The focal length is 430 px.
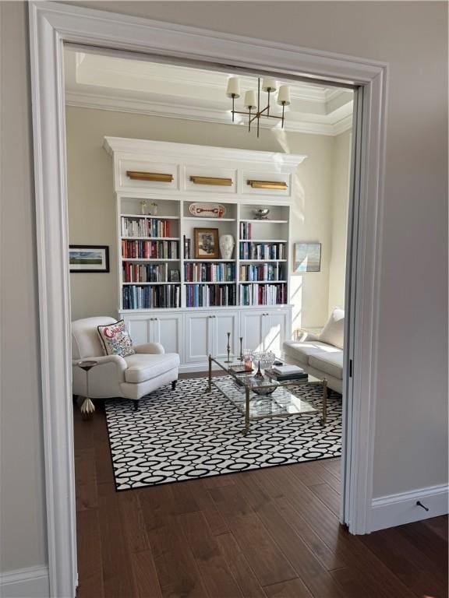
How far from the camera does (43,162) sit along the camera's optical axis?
66.4 inches

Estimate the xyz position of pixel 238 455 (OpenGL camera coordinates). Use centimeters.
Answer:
(10, -121, -334)

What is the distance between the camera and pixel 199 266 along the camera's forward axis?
18.8 ft

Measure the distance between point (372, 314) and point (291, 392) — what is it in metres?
2.37

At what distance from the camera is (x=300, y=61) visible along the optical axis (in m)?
2.01

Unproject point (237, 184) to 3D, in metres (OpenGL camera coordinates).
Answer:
(0.17, 1.51, -5.69)

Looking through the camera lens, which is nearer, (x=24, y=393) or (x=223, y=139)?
(x=24, y=393)

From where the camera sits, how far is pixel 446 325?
2467 mm

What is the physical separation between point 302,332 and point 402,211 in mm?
3879

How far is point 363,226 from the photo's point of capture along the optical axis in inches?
88.0

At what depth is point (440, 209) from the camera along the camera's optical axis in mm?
2367

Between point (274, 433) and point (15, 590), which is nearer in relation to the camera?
point (15, 590)

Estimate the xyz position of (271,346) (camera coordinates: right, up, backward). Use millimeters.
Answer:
(654, -664, -6020)

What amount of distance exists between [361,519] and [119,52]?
259 cm

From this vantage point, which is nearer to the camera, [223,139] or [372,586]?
[372,586]

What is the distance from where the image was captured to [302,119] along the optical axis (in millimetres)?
6004

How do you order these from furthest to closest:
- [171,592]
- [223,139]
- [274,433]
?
[223,139], [274,433], [171,592]

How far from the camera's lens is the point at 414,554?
86.8 inches

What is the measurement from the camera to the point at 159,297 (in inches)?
218

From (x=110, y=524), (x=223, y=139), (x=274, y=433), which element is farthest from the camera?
(x=223, y=139)

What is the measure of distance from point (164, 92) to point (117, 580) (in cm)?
509

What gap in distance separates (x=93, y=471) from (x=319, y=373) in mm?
2598

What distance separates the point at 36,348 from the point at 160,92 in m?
4.51
